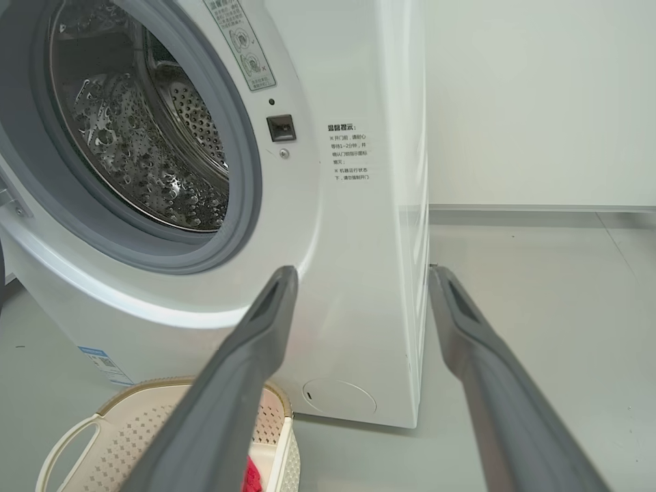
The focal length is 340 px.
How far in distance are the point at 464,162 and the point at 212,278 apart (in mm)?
676

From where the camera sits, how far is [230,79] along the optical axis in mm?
265

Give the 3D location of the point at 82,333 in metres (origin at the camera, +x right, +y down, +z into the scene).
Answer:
(-0.398, 0.141, 0.560)

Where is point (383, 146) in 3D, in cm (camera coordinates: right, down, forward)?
(4.0, -7.3, 24.4)

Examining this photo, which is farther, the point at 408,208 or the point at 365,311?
the point at 365,311

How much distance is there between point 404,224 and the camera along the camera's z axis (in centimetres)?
30.1

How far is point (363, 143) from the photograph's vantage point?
246 mm

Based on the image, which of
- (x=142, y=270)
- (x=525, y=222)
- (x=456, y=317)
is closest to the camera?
(x=456, y=317)

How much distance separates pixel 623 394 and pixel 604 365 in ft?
0.182

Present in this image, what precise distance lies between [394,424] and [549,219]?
29.05 inches

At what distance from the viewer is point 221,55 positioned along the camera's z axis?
0.255 metres

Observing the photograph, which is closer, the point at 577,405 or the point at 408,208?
the point at 408,208

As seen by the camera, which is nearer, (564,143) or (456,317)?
(456,317)

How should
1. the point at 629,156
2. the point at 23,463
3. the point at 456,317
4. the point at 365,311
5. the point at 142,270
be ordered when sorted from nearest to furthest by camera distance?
the point at 456,317, the point at 365,311, the point at 142,270, the point at 23,463, the point at 629,156

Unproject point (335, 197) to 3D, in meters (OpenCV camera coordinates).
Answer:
(0.006, -0.040, 0.279)

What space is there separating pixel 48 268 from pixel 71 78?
257mm

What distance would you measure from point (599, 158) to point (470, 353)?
89.8 cm

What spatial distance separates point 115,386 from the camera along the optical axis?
2.251ft

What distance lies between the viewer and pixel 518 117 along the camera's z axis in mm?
718

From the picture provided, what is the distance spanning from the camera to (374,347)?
38.4cm

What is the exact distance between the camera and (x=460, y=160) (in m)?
0.822

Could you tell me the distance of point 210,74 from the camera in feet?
0.863

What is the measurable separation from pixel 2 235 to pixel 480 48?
2.842 feet
